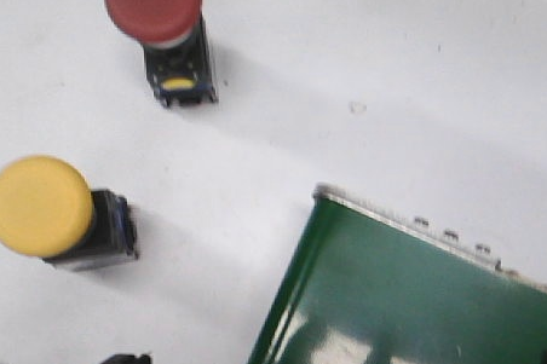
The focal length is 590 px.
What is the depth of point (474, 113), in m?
0.32
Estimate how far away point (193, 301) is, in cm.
29.9
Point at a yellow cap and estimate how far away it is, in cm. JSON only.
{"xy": [39, 200], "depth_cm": 22.4}
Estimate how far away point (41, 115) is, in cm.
30.4
